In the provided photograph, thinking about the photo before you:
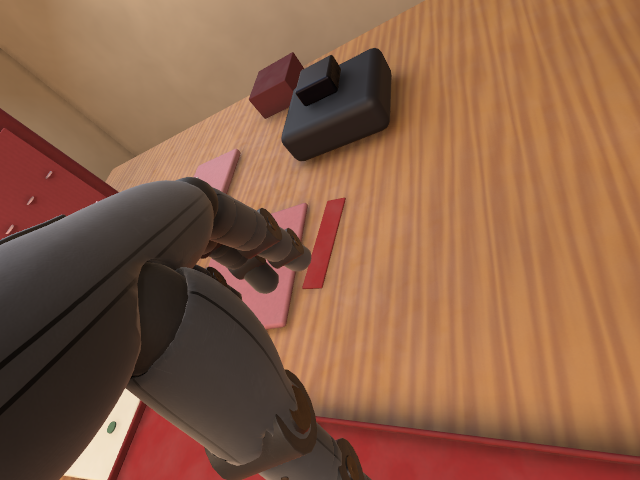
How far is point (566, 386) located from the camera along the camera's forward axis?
0.37m

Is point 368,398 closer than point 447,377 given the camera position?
No

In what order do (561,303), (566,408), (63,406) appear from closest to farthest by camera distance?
(63,406)
(566,408)
(561,303)

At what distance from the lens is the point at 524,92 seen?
1.985 feet

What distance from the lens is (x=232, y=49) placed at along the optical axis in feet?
7.35

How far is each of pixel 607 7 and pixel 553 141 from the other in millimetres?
275

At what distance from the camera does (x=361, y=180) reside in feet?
2.30

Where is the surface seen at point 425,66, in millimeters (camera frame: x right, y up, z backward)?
(213, 350, -788)

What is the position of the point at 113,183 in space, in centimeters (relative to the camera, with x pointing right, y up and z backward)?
(-78.4, 21.5, -148.4)

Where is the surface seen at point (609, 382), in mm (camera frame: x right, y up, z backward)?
(264, -130, -356)

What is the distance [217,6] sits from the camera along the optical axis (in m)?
2.05

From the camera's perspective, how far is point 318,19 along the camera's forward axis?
6.706ft

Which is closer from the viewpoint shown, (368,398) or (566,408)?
(566,408)

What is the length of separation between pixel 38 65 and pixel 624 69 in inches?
121.29

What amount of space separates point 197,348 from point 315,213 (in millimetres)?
645

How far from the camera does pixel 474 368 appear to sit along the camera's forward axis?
426mm

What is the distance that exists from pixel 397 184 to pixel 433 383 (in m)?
0.33

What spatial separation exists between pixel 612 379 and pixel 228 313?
408mm

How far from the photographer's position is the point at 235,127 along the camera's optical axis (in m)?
1.14

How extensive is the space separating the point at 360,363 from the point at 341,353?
0.110 ft

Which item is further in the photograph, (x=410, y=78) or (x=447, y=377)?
(x=410, y=78)

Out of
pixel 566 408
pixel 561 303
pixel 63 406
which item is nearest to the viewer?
pixel 63 406

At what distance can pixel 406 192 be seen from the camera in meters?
0.62
